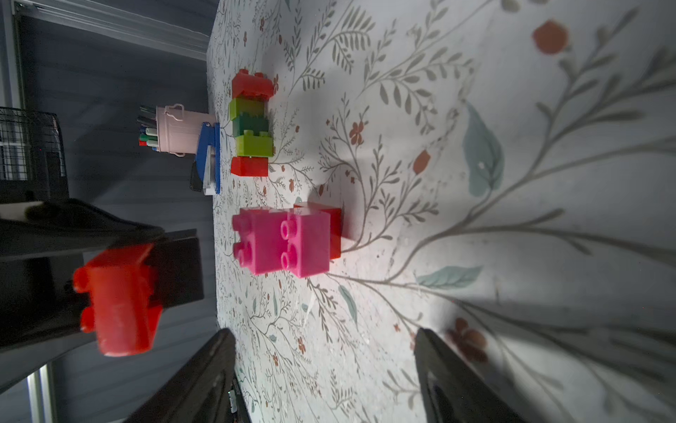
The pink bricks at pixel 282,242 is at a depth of 134 millimeters.
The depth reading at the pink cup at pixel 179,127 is 513 millimeters.
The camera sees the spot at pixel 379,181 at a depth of 126 millimeters.
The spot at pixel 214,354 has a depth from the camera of 79 millimeters.
